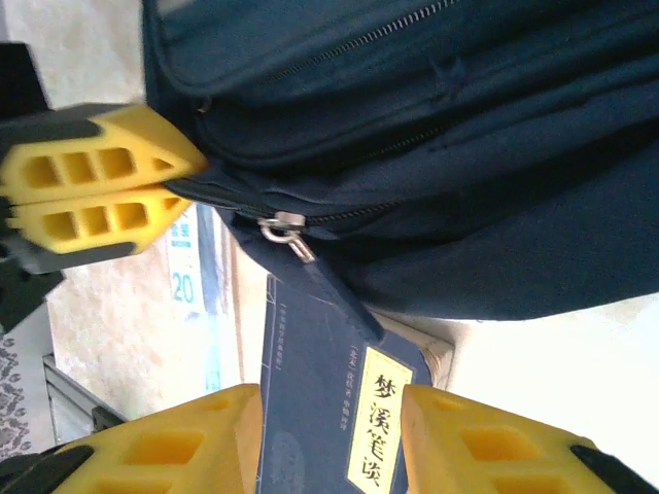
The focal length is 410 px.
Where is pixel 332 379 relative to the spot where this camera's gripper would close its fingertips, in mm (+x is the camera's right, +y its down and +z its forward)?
(1, 42, 152)

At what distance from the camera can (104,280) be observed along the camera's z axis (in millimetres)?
464

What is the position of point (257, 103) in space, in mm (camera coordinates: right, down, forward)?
(-30, -63, 171)

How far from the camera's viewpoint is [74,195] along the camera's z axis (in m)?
0.139

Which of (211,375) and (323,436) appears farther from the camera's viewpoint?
(211,375)

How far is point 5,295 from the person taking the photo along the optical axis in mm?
152

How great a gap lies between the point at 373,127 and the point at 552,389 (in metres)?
0.137

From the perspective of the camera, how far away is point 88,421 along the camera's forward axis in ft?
1.872

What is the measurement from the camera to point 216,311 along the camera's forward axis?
0.318 m

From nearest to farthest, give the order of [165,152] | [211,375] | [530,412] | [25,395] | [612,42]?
[612,42] → [165,152] → [530,412] → [211,375] → [25,395]

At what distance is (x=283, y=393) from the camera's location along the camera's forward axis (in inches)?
10.92

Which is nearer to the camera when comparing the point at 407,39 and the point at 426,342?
the point at 407,39

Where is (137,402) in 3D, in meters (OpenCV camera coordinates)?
(-0.219, 0.172, 0.457)

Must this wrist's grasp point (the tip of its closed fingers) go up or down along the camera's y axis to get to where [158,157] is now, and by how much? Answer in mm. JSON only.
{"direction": "up", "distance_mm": 68}

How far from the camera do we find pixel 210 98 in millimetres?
185

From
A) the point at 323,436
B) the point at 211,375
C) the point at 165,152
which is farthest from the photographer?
the point at 211,375

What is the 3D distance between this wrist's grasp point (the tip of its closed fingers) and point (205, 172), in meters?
0.100

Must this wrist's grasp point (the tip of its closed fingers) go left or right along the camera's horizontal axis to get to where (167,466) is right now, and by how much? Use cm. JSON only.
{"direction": "left", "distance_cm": 2.4}

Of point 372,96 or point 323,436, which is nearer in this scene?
point 372,96

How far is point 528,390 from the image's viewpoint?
18.3cm

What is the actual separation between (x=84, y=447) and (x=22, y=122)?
11.6 centimetres

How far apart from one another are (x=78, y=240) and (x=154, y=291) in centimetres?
26.0

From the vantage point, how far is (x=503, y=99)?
12.7 cm

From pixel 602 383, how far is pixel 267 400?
0.209m

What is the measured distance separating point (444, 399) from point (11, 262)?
16.2cm

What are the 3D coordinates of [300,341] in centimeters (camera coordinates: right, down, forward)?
(-1.9, 5.7, 25.9)
